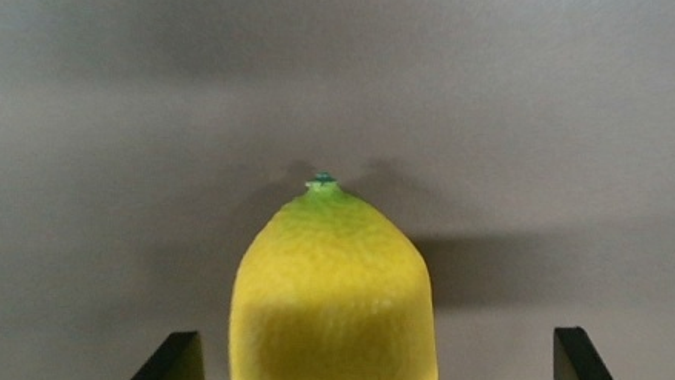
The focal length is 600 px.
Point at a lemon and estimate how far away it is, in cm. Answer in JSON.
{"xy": [334, 374], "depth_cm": 14.9}
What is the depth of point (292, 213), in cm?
17.4
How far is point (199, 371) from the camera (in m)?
0.15
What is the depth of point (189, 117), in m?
0.19
